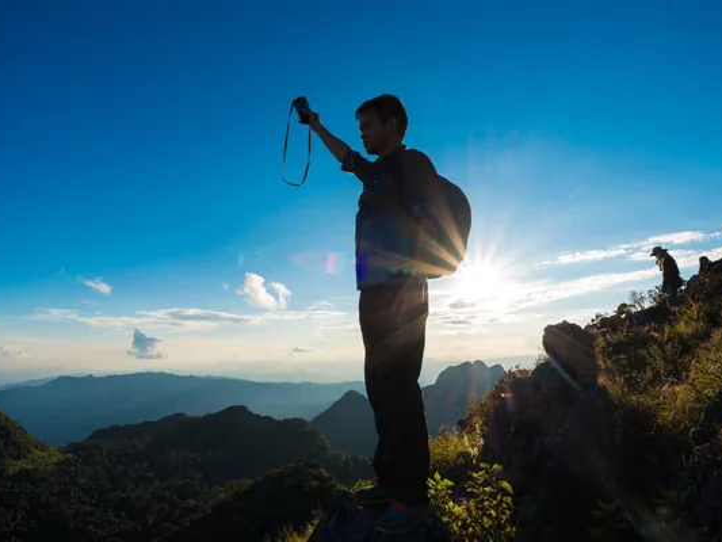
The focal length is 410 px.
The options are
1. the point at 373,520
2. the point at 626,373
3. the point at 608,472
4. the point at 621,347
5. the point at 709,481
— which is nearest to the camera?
the point at 709,481

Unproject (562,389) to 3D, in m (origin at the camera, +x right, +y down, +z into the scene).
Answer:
(2.83, 1.65, 5.61)

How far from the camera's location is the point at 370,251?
3.11 metres

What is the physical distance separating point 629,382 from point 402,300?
588cm

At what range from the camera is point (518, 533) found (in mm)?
3459

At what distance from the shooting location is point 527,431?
17.8 ft

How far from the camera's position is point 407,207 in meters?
3.02

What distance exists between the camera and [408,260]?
9.69 ft

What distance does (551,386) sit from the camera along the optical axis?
18.5 ft

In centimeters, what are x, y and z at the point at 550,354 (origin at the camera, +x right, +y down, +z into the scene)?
(303, 131, 639)

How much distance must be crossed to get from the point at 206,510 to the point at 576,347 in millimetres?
87624

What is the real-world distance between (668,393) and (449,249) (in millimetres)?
3774

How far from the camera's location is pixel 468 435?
778cm

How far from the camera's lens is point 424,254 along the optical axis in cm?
293

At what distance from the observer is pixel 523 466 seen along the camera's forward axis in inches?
193

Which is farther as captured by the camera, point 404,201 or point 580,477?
point 580,477

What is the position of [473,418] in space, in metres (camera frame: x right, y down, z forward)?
(2.49, 3.21, 8.88)

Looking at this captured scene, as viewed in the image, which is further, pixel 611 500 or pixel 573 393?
pixel 573 393

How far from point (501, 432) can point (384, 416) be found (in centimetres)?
359

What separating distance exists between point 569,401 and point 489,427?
51.8 inches

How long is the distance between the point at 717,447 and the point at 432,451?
496cm

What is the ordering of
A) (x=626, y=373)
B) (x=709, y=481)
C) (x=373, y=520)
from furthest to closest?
(x=626, y=373) > (x=373, y=520) > (x=709, y=481)

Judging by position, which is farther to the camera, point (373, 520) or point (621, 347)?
point (621, 347)
